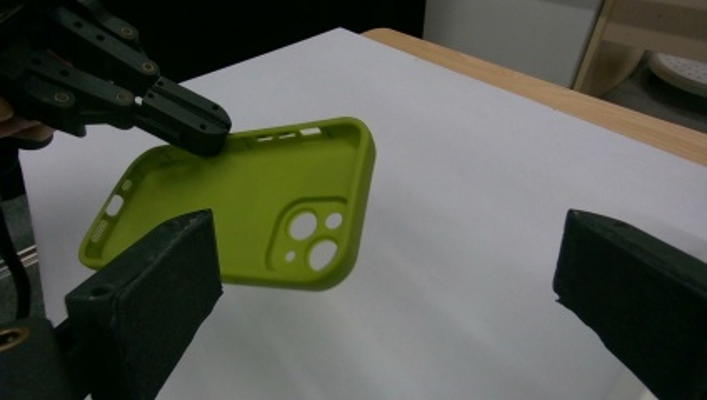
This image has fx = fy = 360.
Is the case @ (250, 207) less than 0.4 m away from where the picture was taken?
yes
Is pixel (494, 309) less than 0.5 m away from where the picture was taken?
yes
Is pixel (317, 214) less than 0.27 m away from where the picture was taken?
yes
